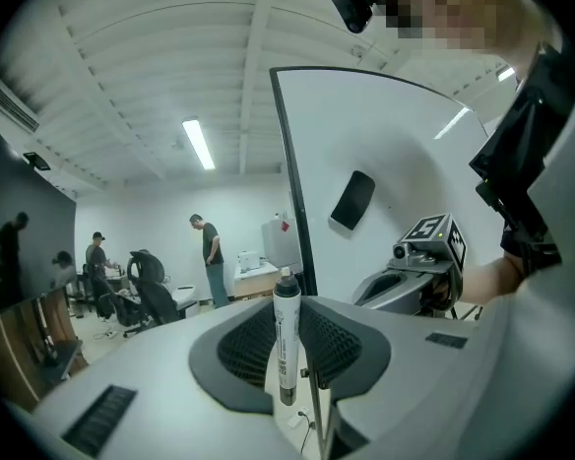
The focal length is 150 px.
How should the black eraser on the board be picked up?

Grip it gently by its long sides and pull it straight away from the board.

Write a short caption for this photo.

A gripper holds a marker upright near a whiteboard while people work in the background.

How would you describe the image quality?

Wide-angle, slightly soft, with dark corners

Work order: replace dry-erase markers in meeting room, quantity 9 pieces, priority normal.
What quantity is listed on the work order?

9 pieces

Let me know the depth of the surface at <226, 203>.

9.7 ft

Would the surface at <192, 313> be more than 5 ft from the camera in this shot?

Yes

How far is the surface at <153, 173> from me, looking through this camera?

8.0 ft

Could you estimate how far the white marker at <287, 337> is from the camera?

0.4 ft

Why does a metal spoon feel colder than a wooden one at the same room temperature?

Metal conducts heat away from your hand faster than wood does.

